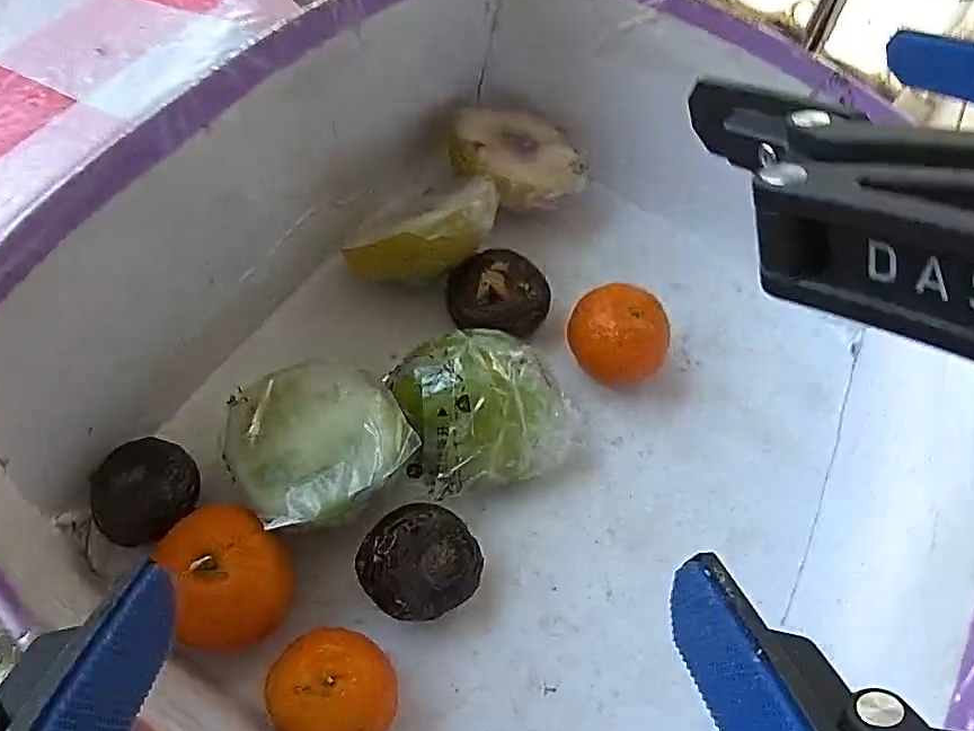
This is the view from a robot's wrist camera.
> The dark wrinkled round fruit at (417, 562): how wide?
I'd put it at 0.037 m.
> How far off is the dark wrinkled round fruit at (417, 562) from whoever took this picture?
Roughly 0.205 m from the viewpoint.
